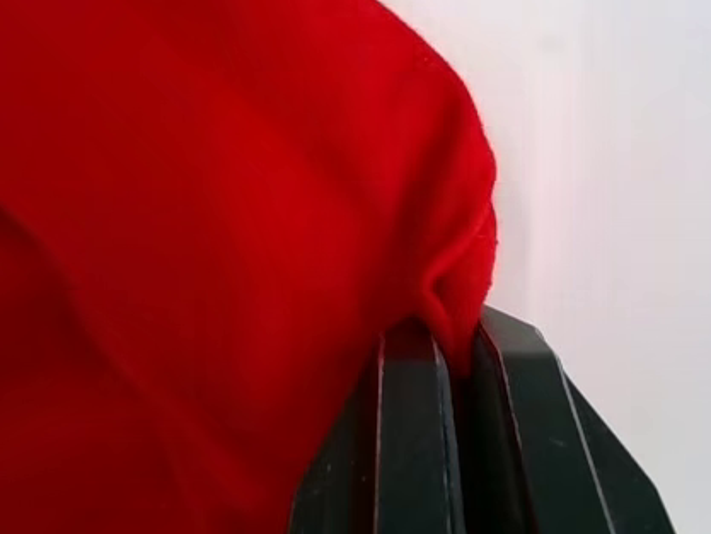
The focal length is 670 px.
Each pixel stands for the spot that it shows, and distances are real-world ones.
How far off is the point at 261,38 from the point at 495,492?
6.9cm

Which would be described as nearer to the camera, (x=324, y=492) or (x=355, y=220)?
(x=324, y=492)

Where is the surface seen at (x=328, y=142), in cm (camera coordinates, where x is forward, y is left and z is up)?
(9.6, 0.4, 1.8)

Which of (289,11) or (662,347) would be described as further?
(662,347)

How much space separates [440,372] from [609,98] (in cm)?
9.3

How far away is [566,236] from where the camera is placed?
12.6 centimetres

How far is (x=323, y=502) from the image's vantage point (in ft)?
0.20

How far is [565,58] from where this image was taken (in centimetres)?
13.5

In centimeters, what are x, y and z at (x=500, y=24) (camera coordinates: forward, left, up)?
(13.0, -2.9, 4.8)

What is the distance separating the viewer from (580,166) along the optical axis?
131 millimetres

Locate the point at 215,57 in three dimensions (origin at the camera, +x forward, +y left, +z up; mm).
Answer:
(97, 20, 30)

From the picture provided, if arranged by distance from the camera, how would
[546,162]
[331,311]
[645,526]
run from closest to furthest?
[645,526] < [331,311] < [546,162]

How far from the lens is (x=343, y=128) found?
0.10 m

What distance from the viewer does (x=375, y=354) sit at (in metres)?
0.07

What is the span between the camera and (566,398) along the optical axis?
0.218ft

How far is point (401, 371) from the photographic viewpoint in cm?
7.2

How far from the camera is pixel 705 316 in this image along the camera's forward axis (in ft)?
0.45

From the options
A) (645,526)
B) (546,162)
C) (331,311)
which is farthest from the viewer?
(546,162)

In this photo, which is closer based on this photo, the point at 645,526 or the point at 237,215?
the point at 645,526

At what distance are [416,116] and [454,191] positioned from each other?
14 mm

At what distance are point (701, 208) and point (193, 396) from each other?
0.11 meters

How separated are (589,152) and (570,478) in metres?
0.09

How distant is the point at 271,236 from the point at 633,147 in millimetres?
86
